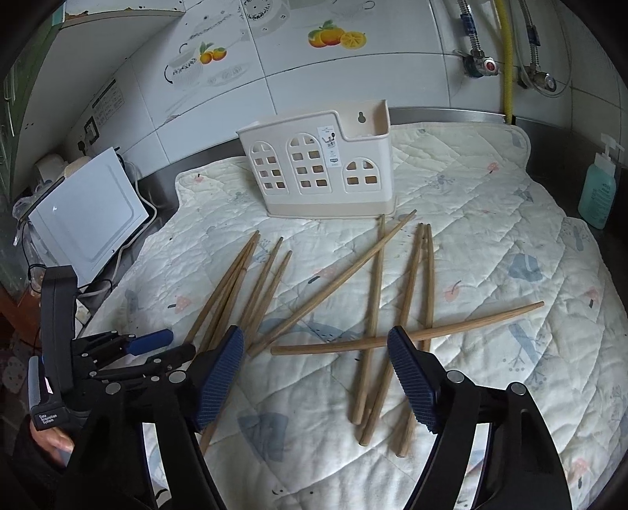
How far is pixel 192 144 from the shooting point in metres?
0.477

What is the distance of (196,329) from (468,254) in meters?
0.297

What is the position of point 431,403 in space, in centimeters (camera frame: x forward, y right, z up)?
(6.6, 4.0, -4.7)

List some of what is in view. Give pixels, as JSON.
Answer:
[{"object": "teal soap dispenser", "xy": [599, 188]}, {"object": "white appliance", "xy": [86, 212]}, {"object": "chopstick", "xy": [413, 336]}]

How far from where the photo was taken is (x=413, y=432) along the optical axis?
0.393 ft

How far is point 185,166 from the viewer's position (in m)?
0.500

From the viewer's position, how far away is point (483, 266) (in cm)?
19.9

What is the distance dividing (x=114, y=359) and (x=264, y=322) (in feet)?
0.564

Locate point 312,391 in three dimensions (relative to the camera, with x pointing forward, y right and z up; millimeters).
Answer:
(162, -1, -92)

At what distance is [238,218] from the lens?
1.283ft

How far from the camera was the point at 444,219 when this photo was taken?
0.266 metres

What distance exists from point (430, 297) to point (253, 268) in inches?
7.77

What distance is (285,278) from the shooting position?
0.257m

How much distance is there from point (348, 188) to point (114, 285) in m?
0.491

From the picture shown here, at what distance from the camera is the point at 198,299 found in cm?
26.5

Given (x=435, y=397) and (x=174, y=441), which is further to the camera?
(x=435, y=397)

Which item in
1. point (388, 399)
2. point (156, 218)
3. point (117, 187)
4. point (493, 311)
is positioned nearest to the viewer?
point (388, 399)

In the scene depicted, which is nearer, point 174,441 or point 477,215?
point 174,441
